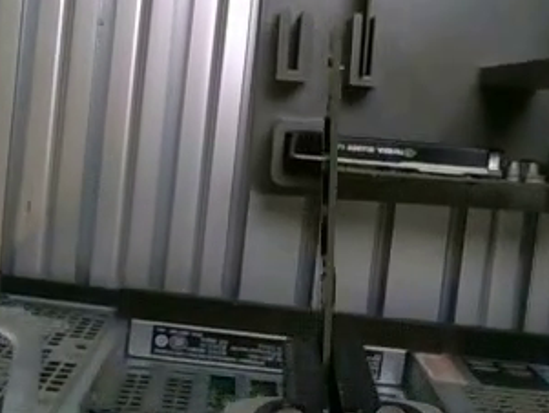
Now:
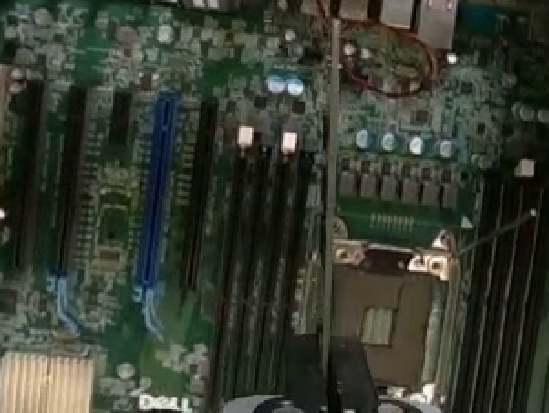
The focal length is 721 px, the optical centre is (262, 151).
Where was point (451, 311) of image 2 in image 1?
out of view
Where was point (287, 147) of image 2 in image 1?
out of view
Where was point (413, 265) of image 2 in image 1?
out of view
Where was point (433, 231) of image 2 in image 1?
out of view
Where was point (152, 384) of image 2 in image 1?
out of view
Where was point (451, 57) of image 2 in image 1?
out of view
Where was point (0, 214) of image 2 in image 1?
out of view
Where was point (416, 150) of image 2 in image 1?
out of view
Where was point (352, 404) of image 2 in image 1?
on the gripper
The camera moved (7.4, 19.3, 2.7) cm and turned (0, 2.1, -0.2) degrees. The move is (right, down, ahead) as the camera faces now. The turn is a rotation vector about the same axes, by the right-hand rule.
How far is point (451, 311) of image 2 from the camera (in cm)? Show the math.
Match in image 1: out of view, so can't triangulate
Depth ≈ 36.4 cm
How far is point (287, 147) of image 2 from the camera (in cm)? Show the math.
Match in image 1: out of view, so can't triangulate
Depth ≈ 33.9 cm
